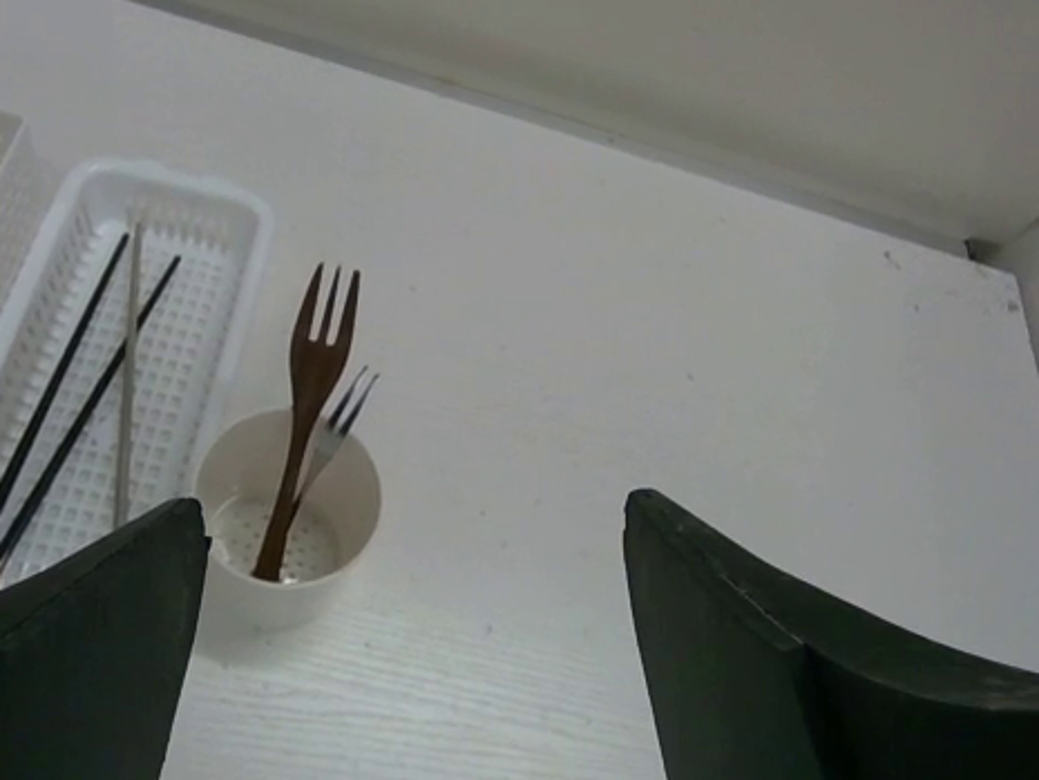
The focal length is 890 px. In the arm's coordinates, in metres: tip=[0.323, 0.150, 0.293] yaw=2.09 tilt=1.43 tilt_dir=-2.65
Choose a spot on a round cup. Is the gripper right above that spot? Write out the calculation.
Round cup: at (240, 472)
Spot straight below the gripper: (287, 771)
Gap right in the image ≈ -0.034 m
Gap up in the image ≈ 0.115 m
Image right, in the arm's axes = (cos(yaw), sin(yaw)) = (cos(2.09), sin(2.09)) = (-0.496, 0.868)
Image up, in the arm's axes = (-sin(yaw), cos(yaw)) = (-0.868, -0.496)
Move = gap right · image right + gap up · image up = -0.034 · (-0.496, 0.868) + 0.115 · (-0.868, -0.496) = (-0.083, -0.087) m
Target = tip + move = (0.323, 0.150) + (-0.083, -0.087) = (0.240, 0.063) m
Distance to move = √((-0.083)² + (-0.087)²) = 0.120 m
Lined up (within 0.02 m)? 0.120 ≥ 0.02, so no
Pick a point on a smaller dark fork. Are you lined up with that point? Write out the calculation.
Smaller dark fork: at (318, 354)
Spot straight below the gripper: (287, 771)
Gap right in the image ≈ -0.008 m (as if seen from straight overhead; perspective puts the point's pixel right of the landing spot)
Gap up in the image ≈ 0.139 m
Image right, in the arm's axes = (cos(yaw), sin(yaw)) = (cos(2.09), sin(2.09)) = (-0.496, 0.868)
Image up, in the arm's axes = (-sin(yaw), cos(yaw)) = (-0.868, -0.496)
Move = gap right · image right + gap up · image up = -0.008 · (-0.496, 0.868) + 0.139 · (-0.868, -0.496) = (-0.117, -0.076) m
Target = tip + move = (0.323, 0.150) + (-0.117, -0.076) = (0.206, 0.074) m
Distance to move = √((-0.117)² + (-0.076)²) = 0.140 m
Lined up (within 0.02 m)? 0.140 ≥ 0.02, so no
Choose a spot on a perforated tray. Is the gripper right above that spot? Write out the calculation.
Perforated tray: at (204, 220)
Spot straight below the gripper: (287, 771)
Gap right in the image ≈ -0.070 m
Gap up in the image ≈ 0.266 m
Image right, in the arm's axes = (cos(yaw), sin(yaw)) = (cos(2.09), sin(2.09)) = (-0.496, 0.868)
Image up, in the arm's axes = (-sin(yaw), cos(yaw)) = (-0.868, -0.496)
Move = gap right · image right + gap up · image up = -0.070 · (-0.496, 0.868) + 0.266 · (-0.868, -0.496) = (-0.196, -0.193) m
Target = tip + move = (0.323, 0.150) + (-0.196, -0.193) = (0.127, -0.043) m
Distance to move = √((-0.196)² + (-0.193)²) = 0.275 m
Lined up (within 0.02 m)? 0.275 ≥ 0.02, so no
